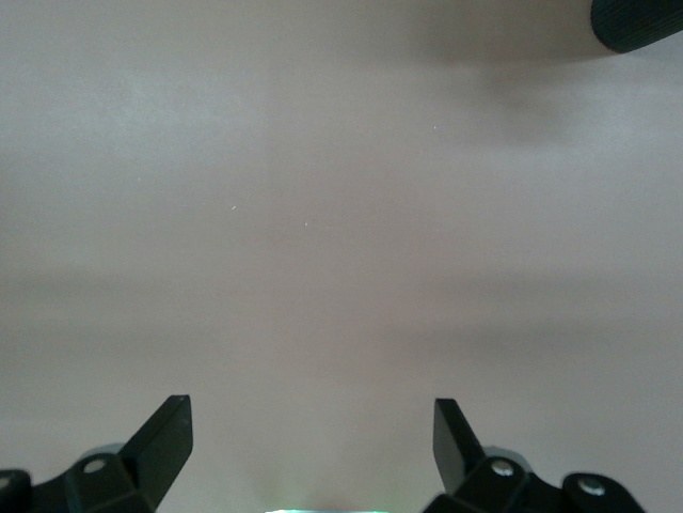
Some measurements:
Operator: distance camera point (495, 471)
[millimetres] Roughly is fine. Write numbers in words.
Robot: One hundred three millimetres
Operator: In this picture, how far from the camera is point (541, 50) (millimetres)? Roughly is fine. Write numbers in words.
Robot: Five hundred fifteen millimetres
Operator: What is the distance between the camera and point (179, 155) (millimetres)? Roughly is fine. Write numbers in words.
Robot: Five hundred forty millimetres
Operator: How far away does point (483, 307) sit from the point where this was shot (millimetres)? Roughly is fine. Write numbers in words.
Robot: Five hundred eighty millimetres
